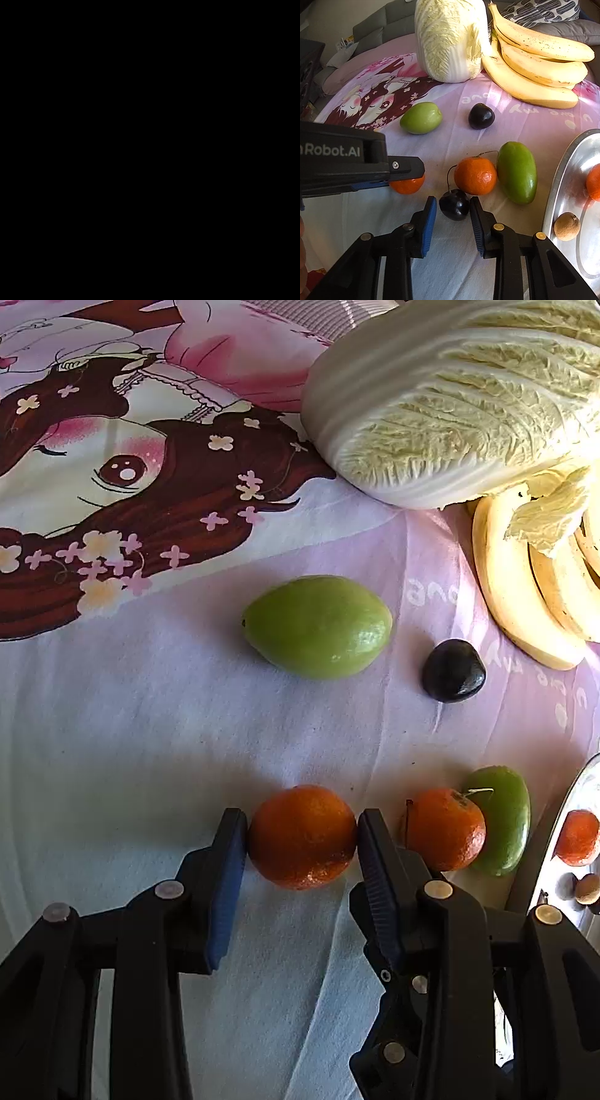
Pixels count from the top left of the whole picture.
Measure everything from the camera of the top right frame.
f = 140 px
estimated depth of the surface at <374, 199> (centimeters):
14
sensor-to-tray seen at <562, 166> distance (centimeters):
9
the dark cherry seen at <454, 204> distance to camera (centimeters):
11
Distance (the dark cherry seen at <454, 204>, the tray seen at <562, 166>) (centimeters):
10
the surface at <493, 280> / the surface at <455, 218> distance (centimeters):
7
the surface at <568, 198> depth from viewpoint (centimeters):
10
the surface at <447, 148> or the surface at <455, 218> farther away:
surface at <447, 148>
line length the surface at <561, 196> to the surface at <447, 148> (centimeters):
13
